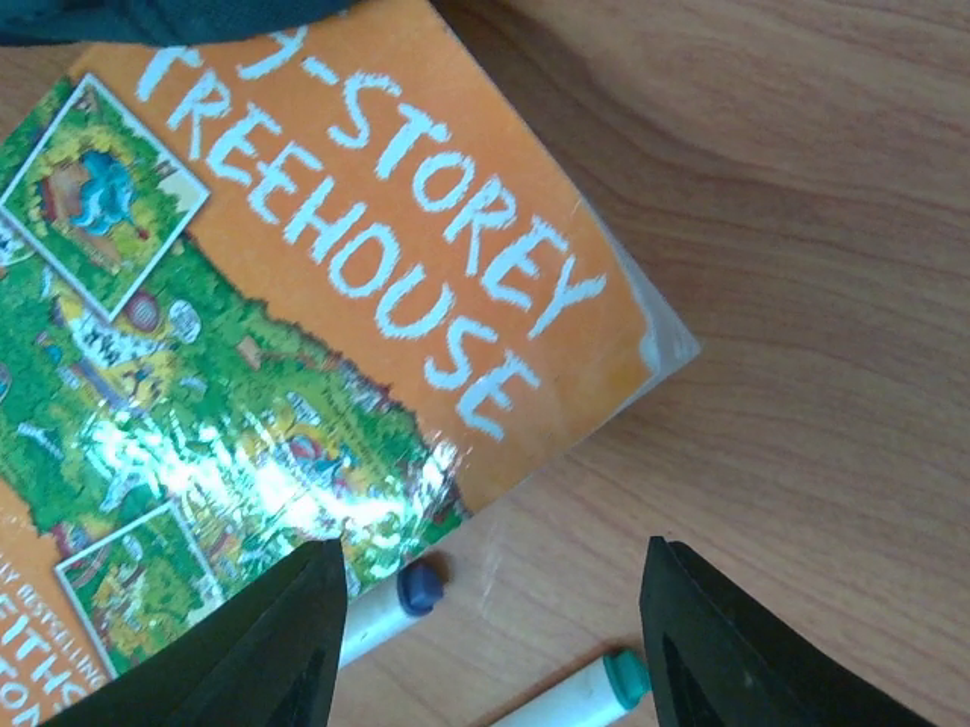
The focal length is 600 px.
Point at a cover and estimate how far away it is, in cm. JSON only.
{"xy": [314, 303], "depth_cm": 12.1}
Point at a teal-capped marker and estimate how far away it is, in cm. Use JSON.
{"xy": [603, 689], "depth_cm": 14.2}
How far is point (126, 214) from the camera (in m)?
0.127
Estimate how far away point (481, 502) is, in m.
0.114
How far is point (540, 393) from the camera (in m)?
0.107
